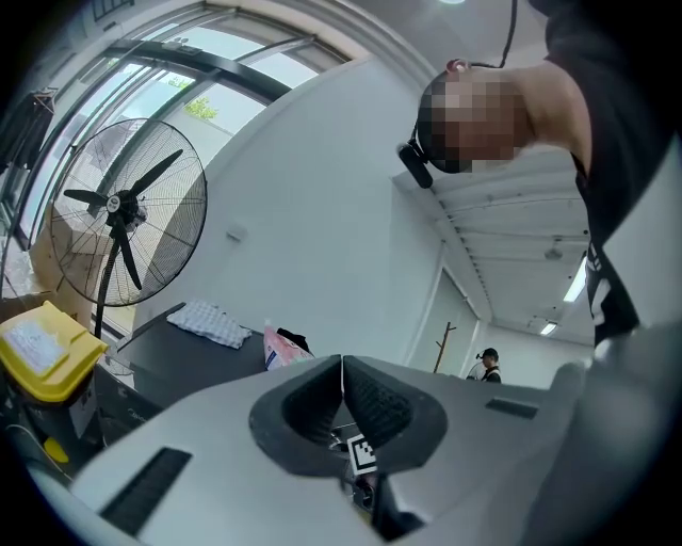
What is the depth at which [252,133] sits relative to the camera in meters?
0.934

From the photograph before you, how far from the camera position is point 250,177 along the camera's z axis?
3.223ft

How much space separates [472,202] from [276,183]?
2.259m

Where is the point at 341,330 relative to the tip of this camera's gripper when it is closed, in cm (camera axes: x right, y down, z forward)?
(-0.9, 47.9, 133.3)

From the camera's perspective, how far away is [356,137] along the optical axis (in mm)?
1392

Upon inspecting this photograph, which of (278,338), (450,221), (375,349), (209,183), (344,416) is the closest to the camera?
(344,416)

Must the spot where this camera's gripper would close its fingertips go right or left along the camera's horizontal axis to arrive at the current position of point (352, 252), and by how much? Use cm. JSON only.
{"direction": "right", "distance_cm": 8.8}

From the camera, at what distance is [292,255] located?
1184mm

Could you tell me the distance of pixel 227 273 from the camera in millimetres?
963

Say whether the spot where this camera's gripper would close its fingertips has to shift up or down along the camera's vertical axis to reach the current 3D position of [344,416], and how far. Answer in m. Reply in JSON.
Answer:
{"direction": "down", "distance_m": 0.366}

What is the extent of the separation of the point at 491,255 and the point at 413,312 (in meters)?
1.921

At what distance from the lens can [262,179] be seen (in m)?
1.027

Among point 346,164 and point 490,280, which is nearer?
point 346,164

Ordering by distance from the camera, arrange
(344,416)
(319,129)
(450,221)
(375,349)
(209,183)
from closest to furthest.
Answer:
(344,416), (209,183), (319,129), (375,349), (450,221)

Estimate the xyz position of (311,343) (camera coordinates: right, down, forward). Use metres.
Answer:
(-0.256, 0.611, 1.300)

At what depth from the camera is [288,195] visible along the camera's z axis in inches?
44.55

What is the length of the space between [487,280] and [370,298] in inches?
133.43

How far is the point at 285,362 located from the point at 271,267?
802 mm

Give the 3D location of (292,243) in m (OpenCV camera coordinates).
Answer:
(-0.371, -0.220, 1.176)

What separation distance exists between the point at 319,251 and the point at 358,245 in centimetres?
39.8

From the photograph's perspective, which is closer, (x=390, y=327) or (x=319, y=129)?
(x=319, y=129)

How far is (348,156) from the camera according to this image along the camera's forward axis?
4.476ft

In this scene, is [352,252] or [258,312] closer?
[258,312]

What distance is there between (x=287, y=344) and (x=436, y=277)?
230.9 centimetres

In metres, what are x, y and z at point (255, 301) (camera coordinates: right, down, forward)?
(-0.620, 0.205, 1.065)

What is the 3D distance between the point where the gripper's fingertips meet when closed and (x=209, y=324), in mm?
669

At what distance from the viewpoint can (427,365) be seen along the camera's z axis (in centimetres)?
264.6
